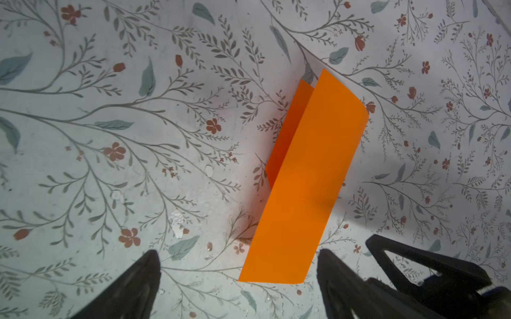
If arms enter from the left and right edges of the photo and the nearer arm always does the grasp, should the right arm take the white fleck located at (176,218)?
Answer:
no
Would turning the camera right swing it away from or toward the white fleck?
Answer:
away from
